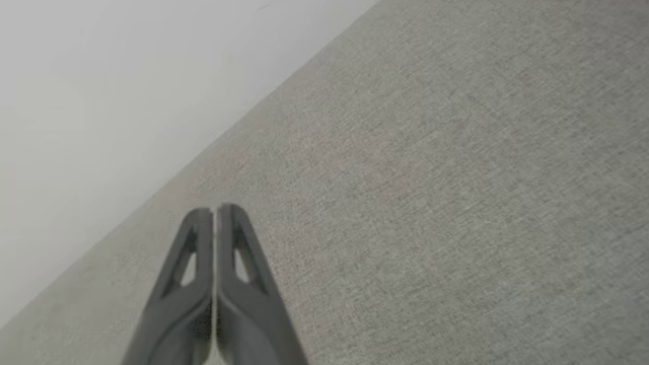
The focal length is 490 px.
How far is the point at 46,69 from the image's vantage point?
0.503m

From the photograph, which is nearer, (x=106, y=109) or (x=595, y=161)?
(x=595, y=161)

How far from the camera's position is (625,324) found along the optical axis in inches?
6.68

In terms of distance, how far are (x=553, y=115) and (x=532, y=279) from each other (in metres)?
0.075

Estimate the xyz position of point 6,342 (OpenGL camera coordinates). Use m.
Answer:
(-0.331, -0.172, -0.454)

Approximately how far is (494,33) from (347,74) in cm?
10.8

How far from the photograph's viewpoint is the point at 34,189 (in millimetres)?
558

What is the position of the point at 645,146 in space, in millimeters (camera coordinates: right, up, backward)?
(110, 13, -199)

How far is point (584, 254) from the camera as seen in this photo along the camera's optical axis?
187 millimetres

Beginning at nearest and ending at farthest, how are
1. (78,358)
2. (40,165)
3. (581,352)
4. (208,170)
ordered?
(581,352), (78,358), (208,170), (40,165)

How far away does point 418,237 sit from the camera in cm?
22.9

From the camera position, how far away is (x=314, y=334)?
0.226 meters

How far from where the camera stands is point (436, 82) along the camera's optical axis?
0.954 feet

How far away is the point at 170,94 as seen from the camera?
22.61 inches

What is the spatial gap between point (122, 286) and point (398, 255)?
9.14 inches

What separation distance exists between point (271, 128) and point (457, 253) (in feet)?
0.700

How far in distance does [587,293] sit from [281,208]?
0.568ft

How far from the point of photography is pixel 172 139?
0.603m

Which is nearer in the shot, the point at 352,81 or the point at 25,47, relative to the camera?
the point at 352,81

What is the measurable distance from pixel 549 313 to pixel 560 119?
0.084 meters

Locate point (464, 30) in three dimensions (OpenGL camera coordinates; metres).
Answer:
(0.078, 0.088, -0.304)

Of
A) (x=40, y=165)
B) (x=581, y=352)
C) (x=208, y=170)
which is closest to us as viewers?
(x=581, y=352)

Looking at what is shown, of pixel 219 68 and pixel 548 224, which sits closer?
pixel 548 224
